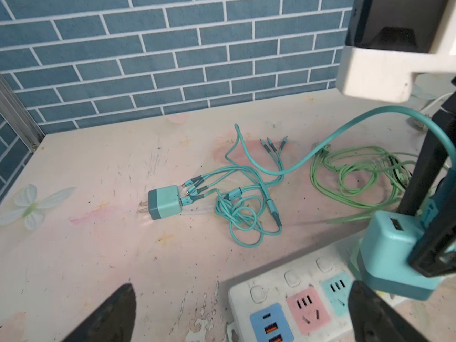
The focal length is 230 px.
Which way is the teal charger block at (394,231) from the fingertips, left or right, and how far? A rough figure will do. Right 3 inches.
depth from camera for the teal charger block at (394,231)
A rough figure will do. 5 inches.
